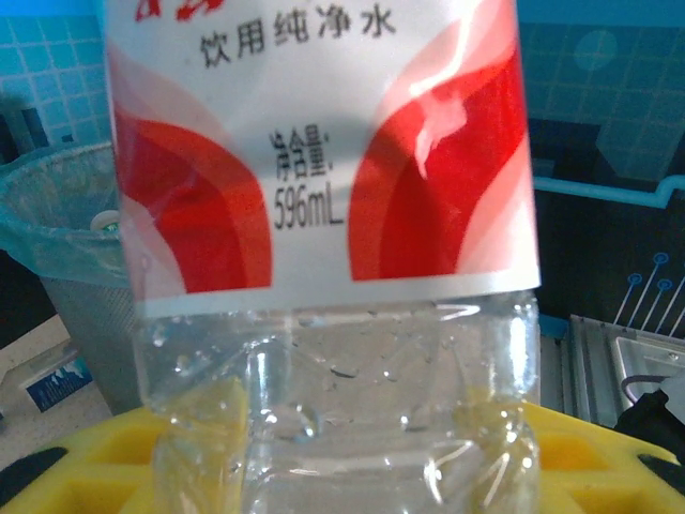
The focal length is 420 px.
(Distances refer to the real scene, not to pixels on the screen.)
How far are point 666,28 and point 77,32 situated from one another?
0.75 m

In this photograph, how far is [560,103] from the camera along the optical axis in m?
0.53

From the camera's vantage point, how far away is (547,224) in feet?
2.00

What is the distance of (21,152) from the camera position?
554mm

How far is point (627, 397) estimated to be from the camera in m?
0.52

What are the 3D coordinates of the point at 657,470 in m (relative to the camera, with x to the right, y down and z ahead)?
(0.044, 0.030, 0.058)

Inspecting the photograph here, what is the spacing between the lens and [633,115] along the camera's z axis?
50.5 centimetres

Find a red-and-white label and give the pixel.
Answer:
(321,161)

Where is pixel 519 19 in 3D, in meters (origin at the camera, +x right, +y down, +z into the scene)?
(0.214, -0.286, 0.498)

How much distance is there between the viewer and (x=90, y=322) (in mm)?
354

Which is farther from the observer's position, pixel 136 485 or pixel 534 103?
pixel 534 103

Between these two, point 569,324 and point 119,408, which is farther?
point 569,324

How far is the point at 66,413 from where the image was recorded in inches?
19.29

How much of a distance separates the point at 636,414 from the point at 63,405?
602 millimetres

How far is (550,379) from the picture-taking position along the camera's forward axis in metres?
0.57

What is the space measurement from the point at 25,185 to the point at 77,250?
0.521ft

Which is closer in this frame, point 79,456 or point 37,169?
point 79,456

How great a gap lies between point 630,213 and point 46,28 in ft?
2.71
